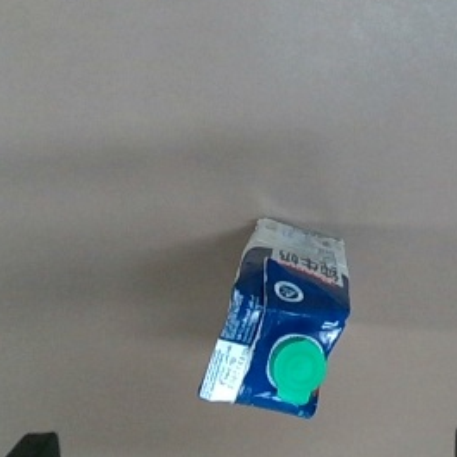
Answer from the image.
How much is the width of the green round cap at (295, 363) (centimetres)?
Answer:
~3.1 cm.
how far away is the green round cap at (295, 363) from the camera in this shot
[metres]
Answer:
~0.369 m.
